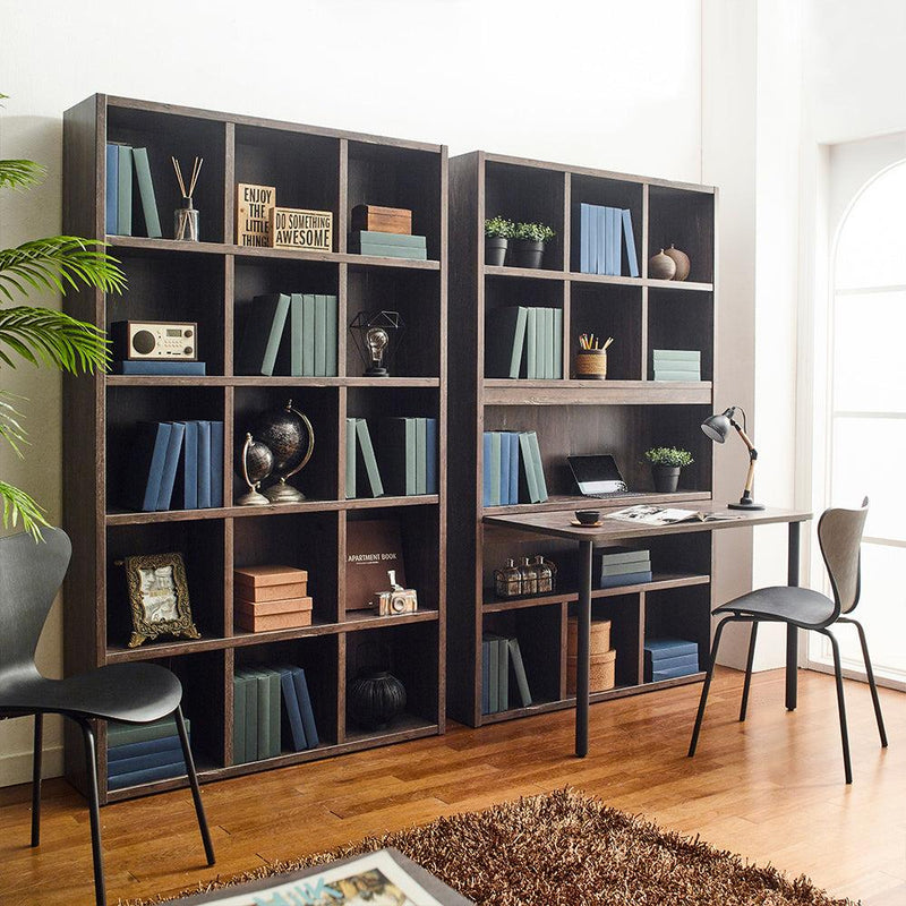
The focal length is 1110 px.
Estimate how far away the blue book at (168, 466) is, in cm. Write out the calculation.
Edges: (179, 423), (162, 511)
True size: about 28.3 cm
Size in the image = sqrt((179 - 162)^2 + (511 - 423)^2) = 90 px
Depth = focal length * true size / size in the image = 1110 * 28.3 / 90 = 349.0 cm
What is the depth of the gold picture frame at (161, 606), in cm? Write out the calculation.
Edges: (159, 554), (158, 640)
True size: about 28.1 cm
Size in the image = sqrt((159 - 158)^2 + (640 - 554)^2) = 86 px
Depth = focal length * true size / size in the image = 1110 * 28.1 / 86 = 362.7 cm
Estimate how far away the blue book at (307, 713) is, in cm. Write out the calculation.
Edges: (297, 666), (314, 749)
True size: about 29.0 cm
Size in the image = sqrt((314 - 297)^2 + (749 - 666)^2) = 85 px
Depth = focal length * true size / size in the image = 1110 * 29.0 / 85 = 378.7 cm
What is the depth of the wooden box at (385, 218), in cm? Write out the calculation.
Edges: (351, 216), (412, 223)
True size: about 22.1 cm
Size in the image = sqrt((412 - 351)^2 + (223 - 216)^2) = 61 px
Depth = focal length * true size / size in the image = 1110 * 22.1 / 61 = 402.1 cm
